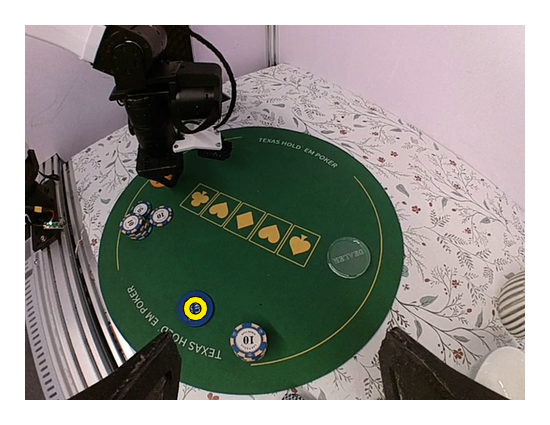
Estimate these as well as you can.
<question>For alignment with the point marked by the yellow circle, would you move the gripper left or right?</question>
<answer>left</answer>
